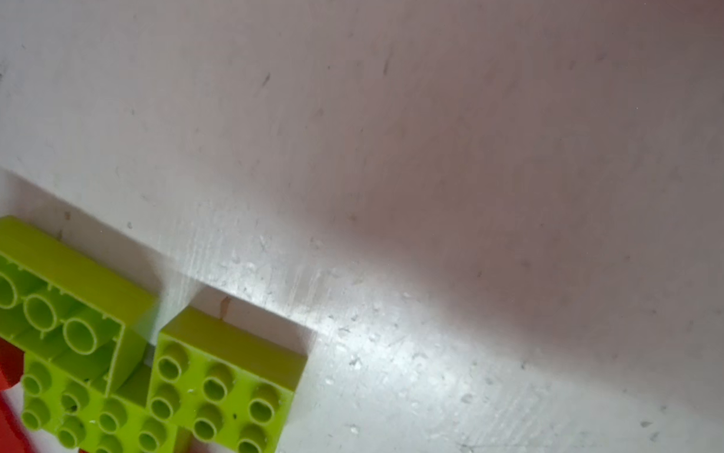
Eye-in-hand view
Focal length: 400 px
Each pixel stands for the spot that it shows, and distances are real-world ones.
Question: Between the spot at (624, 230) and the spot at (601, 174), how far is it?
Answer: 1.6 cm.

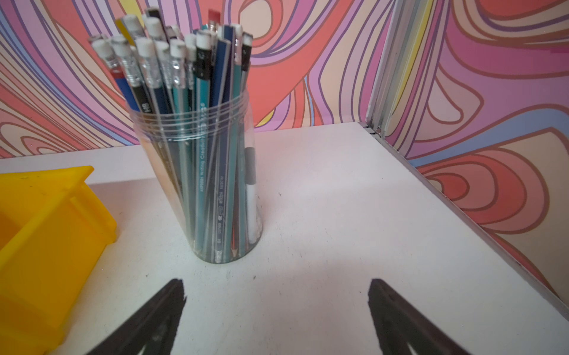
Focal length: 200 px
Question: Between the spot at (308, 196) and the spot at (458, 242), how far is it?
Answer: 16.7 cm.

